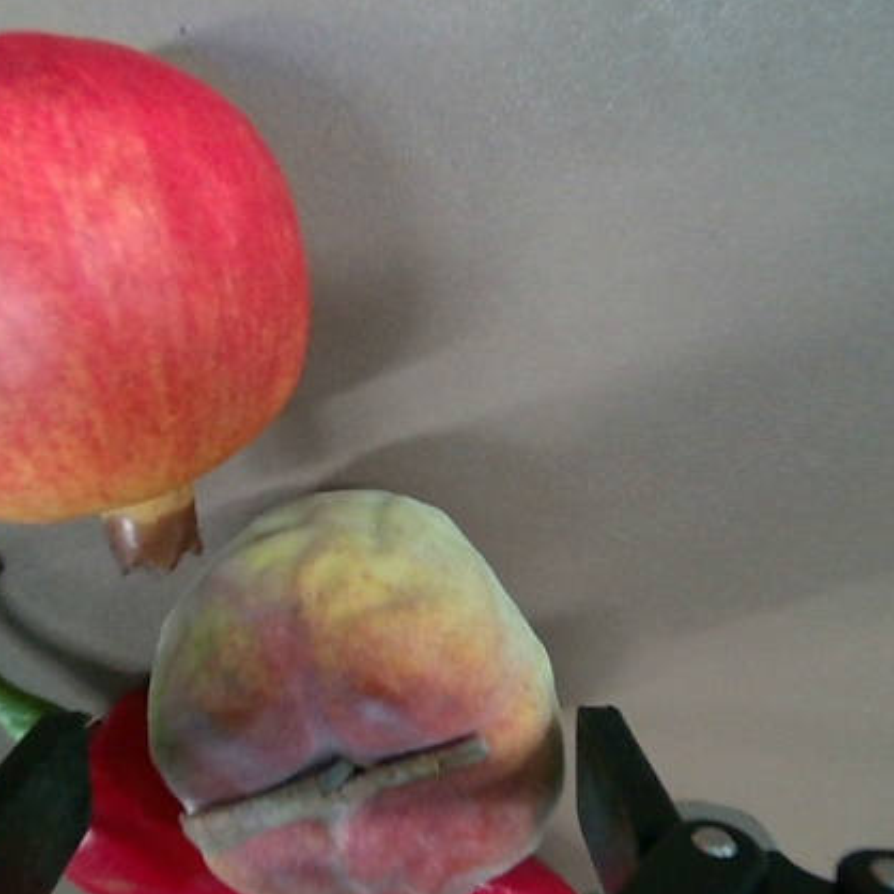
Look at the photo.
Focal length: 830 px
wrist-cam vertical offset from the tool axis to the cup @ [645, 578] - not in view
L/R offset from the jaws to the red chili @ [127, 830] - left by 0.045 m
